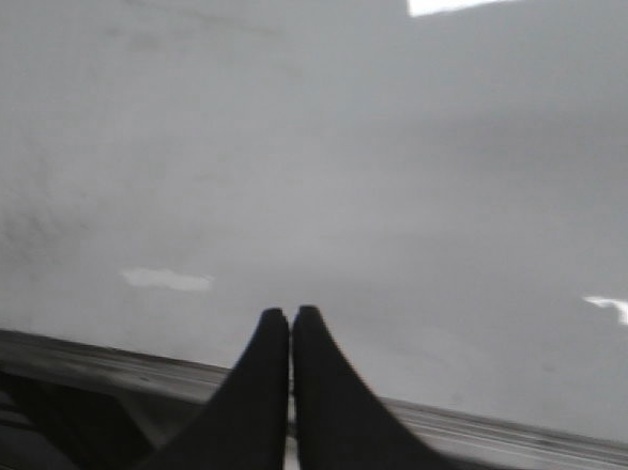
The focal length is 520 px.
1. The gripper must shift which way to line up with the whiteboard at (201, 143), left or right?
left
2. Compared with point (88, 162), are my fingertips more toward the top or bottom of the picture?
bottom
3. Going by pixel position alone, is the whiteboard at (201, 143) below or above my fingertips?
above
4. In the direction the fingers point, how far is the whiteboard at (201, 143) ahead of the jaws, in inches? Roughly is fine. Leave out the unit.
7
